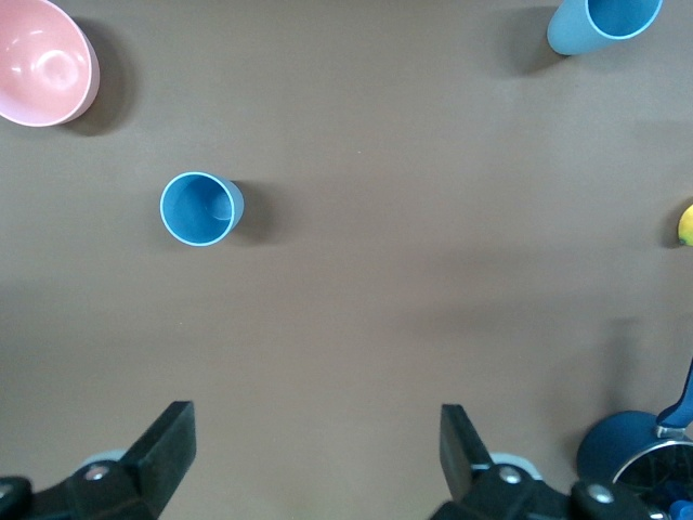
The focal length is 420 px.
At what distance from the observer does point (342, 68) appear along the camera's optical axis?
515 millimetres

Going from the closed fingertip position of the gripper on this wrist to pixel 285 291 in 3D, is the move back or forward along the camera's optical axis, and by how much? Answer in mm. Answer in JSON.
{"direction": "forward", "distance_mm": 410}

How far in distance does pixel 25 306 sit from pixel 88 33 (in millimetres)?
366

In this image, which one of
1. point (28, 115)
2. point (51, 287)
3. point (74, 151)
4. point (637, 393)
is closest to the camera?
point (28, 115)

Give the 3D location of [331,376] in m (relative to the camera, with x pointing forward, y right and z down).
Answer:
(0.602, -0.025, 0.165)

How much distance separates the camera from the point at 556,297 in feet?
1.925

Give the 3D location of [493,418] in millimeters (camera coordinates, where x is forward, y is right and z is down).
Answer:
(625, 216, 235)

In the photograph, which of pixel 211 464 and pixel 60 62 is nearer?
pixel 60 62

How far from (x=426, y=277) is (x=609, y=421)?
1.183ft

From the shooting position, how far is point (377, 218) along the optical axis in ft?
1.824

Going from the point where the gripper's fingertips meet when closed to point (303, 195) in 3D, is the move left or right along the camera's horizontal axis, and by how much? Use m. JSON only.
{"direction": "left", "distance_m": 0.049}

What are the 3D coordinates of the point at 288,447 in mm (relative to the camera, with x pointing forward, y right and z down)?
(625, -91, 279)

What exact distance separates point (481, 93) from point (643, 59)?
0.209 metres

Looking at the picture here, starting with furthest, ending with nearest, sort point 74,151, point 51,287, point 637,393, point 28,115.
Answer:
1. point 637,393
2. point 51,287
3. point 74,151
4. point 28,115

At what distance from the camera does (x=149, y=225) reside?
1.803 feet

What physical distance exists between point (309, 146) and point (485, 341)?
14.34 inches

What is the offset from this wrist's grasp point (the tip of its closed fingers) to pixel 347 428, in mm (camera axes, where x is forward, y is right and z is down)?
(457, 8, 188)

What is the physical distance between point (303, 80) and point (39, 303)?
46.5 cm

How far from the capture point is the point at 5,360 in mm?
583

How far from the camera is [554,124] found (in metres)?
0.537

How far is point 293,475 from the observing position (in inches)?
25.02

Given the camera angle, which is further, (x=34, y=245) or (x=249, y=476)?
(x=249, y=476)

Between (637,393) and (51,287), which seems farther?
(637,393)

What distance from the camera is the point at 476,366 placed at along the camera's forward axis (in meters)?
0.606

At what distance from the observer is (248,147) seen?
0.533 meters

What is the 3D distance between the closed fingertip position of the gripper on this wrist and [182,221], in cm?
37.9

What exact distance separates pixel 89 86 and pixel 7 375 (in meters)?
0.426
